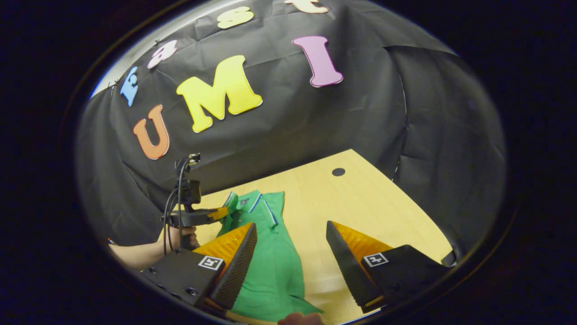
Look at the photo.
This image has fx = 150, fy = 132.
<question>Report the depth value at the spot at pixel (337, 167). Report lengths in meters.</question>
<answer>0.589 m</answer>
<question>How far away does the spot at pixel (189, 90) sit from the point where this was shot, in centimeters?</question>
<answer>44.8 cm</answer>
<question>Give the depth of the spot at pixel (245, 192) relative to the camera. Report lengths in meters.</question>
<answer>0.628 m</answer>
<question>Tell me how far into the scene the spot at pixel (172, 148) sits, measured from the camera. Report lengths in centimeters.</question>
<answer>55.0 cm</answer>
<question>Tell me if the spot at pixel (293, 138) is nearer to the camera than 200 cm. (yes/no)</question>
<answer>yes</answer>
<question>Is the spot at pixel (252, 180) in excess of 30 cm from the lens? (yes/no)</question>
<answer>yes</answer>
